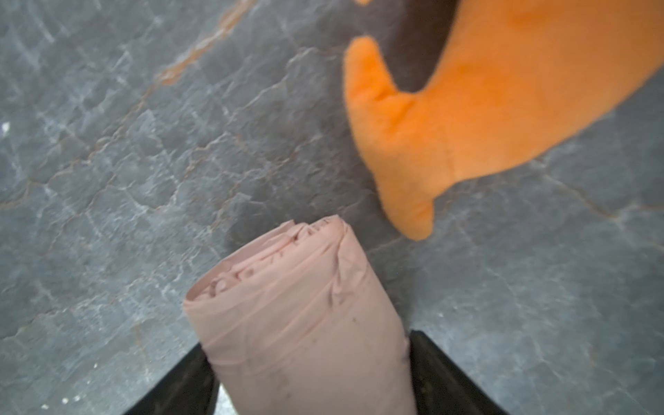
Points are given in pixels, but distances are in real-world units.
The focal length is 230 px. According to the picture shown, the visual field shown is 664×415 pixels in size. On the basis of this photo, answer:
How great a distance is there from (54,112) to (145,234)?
0.067 metres

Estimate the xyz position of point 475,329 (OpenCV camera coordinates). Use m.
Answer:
(0.069, 0.050, 0.102)

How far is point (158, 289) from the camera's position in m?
0.113

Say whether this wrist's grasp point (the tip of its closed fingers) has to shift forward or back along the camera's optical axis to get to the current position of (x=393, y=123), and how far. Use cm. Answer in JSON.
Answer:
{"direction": "back", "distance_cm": 2.7}

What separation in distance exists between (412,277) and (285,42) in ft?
0.353

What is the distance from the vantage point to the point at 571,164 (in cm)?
9.2

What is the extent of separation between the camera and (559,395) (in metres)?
0.103

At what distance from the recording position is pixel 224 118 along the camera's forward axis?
101mm

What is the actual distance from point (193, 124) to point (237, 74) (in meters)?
0.028

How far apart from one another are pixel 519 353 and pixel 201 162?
0.529 feet

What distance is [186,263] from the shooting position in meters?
0.110

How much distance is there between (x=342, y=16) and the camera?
0.093m

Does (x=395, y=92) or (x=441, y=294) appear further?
(x=441, y=294)

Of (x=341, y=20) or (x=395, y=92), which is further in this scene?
(x=341, y=20)

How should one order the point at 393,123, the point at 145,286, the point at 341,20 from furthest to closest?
the point at 145,286 > the point at 341,20 > the point at 393,123

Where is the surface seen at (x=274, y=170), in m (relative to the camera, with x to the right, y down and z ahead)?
(-0.020, -0.015, 0.102)

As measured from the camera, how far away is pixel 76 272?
11.6 cm

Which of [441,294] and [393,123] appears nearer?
[393,123]

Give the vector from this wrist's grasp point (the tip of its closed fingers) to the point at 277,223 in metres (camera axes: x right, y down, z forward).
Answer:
(-0.024, -0.045, 0.010)

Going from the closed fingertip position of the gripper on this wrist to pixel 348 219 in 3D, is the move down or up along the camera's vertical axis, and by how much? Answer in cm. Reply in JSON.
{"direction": "up", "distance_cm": 4.6}

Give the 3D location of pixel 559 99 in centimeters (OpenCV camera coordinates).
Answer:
(6.0, -2.5, 5.8)

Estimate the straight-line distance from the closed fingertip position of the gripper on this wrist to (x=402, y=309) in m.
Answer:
0.034

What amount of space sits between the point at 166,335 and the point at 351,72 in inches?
5.37

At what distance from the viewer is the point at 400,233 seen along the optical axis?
100mm

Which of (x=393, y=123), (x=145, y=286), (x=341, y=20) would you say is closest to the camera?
(x=393, y=123)

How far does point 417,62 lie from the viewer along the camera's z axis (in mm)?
92
